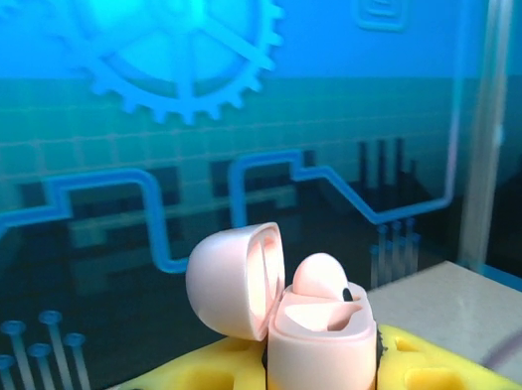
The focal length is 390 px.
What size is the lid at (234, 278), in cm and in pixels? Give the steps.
Actual span ≈ 2.1 cm
Edge pixels: (232, 229), (238, 336)
Span in pixels = √((238 − 232)² + (336 − 229)²) = 107 px
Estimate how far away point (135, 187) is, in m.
0.490
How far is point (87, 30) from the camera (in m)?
0.427
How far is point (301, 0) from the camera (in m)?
0.554
